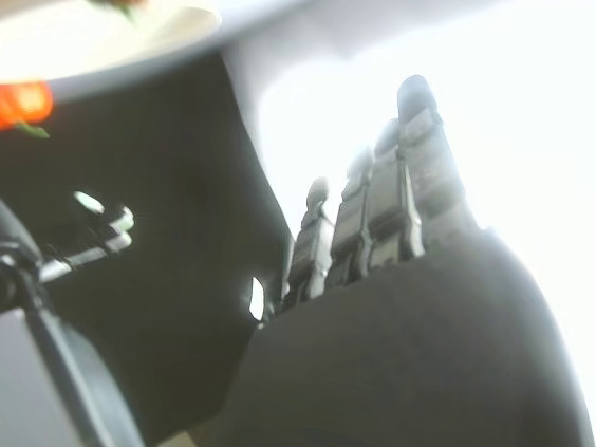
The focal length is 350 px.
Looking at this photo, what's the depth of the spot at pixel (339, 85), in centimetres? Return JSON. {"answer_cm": 50.5}
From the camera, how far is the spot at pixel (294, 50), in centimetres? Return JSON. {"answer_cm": 54.6}
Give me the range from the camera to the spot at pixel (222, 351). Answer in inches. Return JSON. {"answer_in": 40.2}
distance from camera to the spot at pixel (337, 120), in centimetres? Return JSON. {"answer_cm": 52.9}
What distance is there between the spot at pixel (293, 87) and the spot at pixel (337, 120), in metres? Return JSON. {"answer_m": 0.104}
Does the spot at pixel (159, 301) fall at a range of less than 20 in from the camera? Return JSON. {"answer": false}
